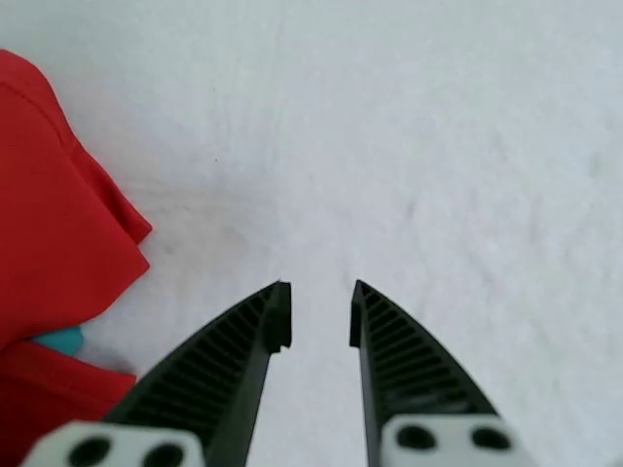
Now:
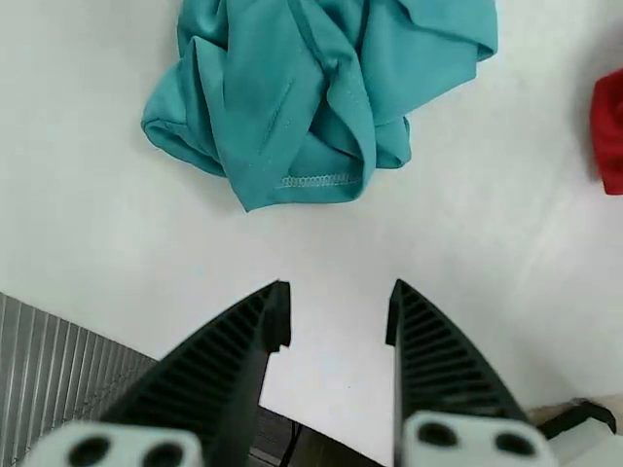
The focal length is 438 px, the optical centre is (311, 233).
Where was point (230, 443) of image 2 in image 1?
on the gripper
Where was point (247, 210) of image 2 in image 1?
out of view
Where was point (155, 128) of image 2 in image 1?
out of view
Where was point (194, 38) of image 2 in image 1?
out of view
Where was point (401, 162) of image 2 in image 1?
out of view
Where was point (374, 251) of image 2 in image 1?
out of view
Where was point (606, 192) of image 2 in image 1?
out of view
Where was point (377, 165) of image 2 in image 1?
out of view
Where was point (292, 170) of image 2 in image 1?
out of view
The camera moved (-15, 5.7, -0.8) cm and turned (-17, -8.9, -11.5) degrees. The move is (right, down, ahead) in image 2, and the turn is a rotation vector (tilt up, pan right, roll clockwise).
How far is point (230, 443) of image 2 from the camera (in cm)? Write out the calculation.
In image 1: it moves with the camera, so can't triangulate
Estimated depth ≈ 8.6 cm
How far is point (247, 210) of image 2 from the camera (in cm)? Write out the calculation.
In image 1: out of view, so can't triangulate
Estimated depth ≈ 22.6 cm
